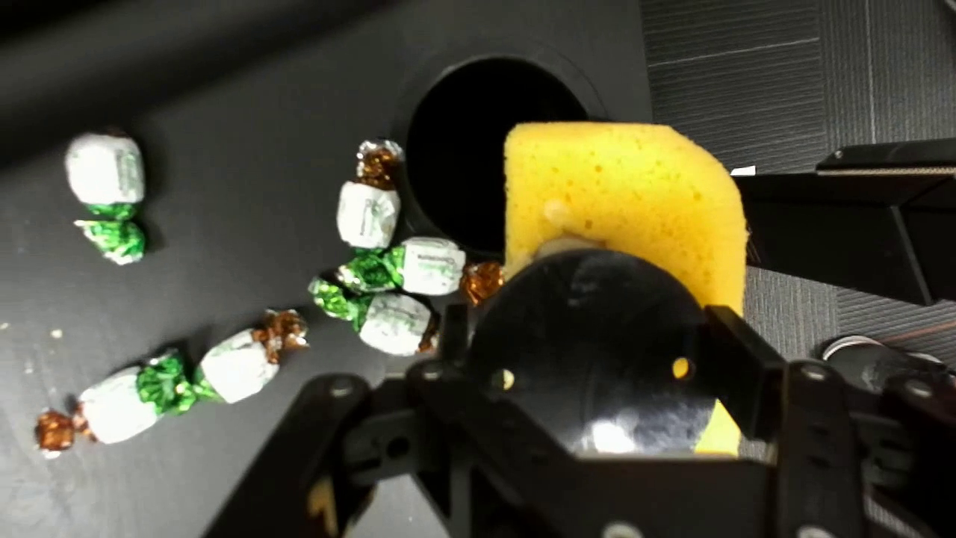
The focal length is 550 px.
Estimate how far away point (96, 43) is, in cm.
18.2
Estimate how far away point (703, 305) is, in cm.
16.5
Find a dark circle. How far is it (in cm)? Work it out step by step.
Position in the image: (499, 92)
Edges: (432, 221), (532, 64)
Span in pixels = sqrt((532 - 432)^2 + (221 - 64)^2) = 186 px
Real span: about 7.0 cm
Distance from the camera = focal length * real span / span in pixels = 550 * 7.0 / 186 = 20.7 cm
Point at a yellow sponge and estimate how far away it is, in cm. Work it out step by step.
Position in the image: (615, 184)
Edges: (506, 187), (745, 227)
Span in pixels = sqrt((745 - 506)^2 + (227 - 187)^2) = 242 px
Real span: about 7.3 cm
Distance from the camera = focal length * real span / span in pixels = 550 * 7.3 / 242 = 16.6 cm
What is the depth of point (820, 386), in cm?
11.4
